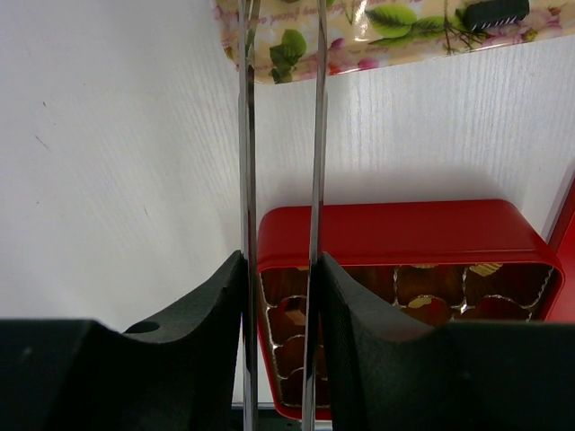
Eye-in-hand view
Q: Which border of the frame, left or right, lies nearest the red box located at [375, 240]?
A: right
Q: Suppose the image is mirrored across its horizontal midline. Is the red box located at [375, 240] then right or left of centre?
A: right
